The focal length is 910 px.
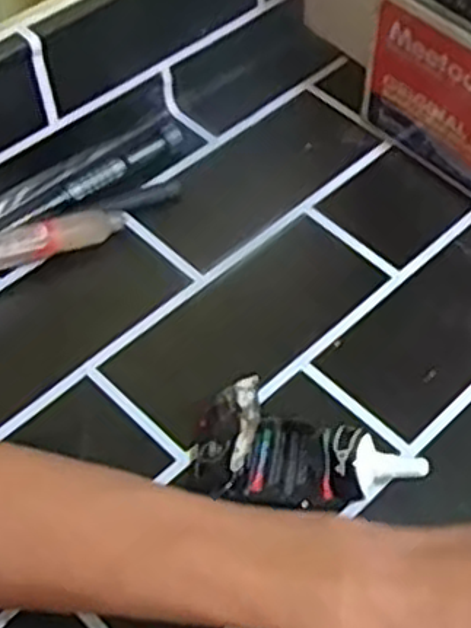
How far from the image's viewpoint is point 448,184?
0.52 m

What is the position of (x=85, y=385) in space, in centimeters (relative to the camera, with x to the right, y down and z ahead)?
(-7.1, 3.4, 44.3)

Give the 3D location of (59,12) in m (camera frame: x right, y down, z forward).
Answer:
(-0.087, -0.150, 0.464)

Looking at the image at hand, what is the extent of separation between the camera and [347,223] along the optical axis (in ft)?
1.64

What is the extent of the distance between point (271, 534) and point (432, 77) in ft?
0.92

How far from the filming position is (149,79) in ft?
1.73

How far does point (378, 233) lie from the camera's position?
19.48 inches

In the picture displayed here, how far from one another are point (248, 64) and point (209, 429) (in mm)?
261

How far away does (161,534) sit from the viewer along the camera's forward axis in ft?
1.00

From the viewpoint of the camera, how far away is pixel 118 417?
43.5 cm

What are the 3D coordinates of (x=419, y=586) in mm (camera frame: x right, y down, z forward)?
(59, 88, 290)

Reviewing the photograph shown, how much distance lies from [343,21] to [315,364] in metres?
0.26

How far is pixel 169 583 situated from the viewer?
0.30 metres

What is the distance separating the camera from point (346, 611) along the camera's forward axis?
0.29 meters

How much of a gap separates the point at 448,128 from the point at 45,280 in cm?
22.9

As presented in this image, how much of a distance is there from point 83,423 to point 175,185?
0.495 feet

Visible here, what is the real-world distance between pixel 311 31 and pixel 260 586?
1.331 feet

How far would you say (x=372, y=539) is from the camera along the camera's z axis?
306 mm
